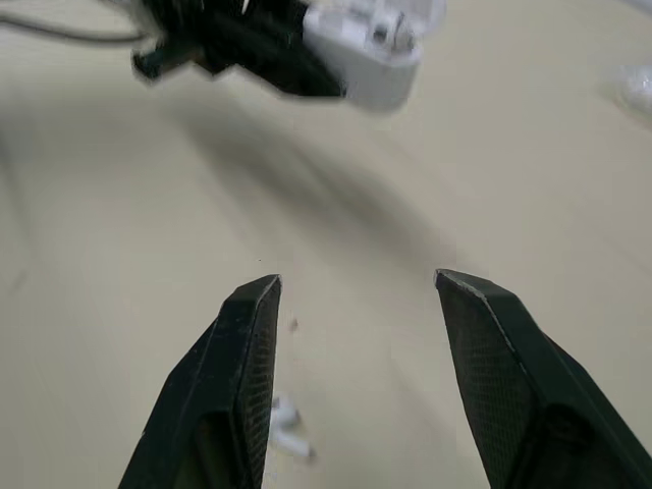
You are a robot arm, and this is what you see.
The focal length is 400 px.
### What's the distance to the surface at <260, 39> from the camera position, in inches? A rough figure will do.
7 in.

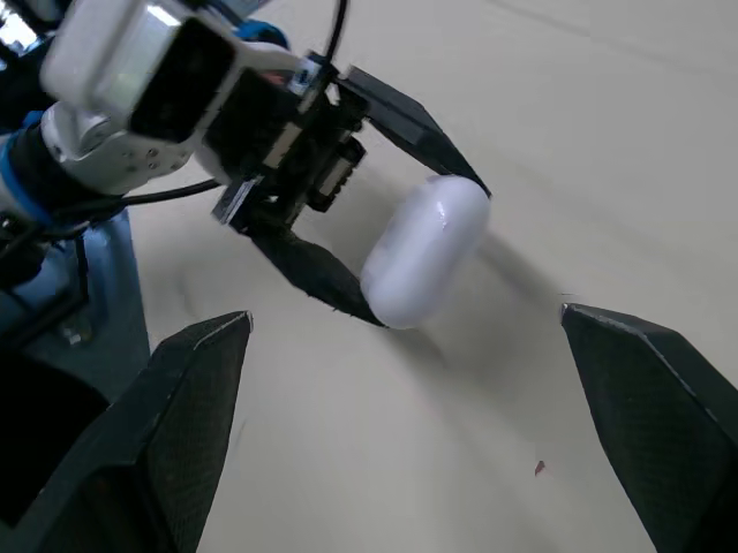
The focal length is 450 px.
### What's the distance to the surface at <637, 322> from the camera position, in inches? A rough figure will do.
3 in.

